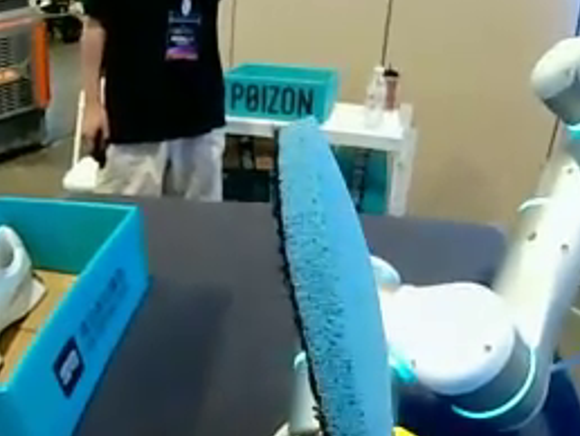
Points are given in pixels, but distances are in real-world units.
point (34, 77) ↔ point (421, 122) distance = 286.2 cm.
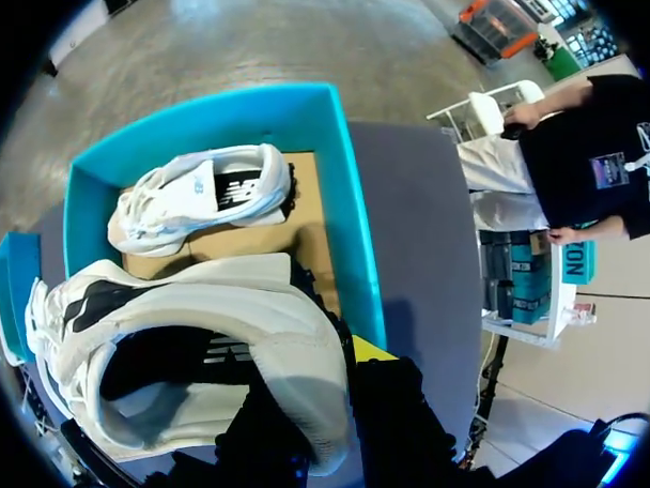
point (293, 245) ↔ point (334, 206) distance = 8.9 cm.
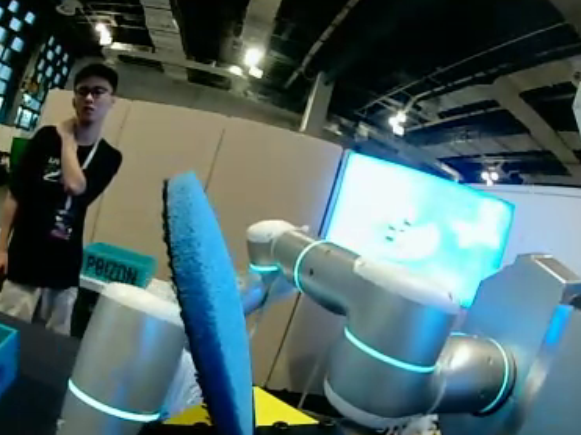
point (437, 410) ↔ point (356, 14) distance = 508.6 cm.
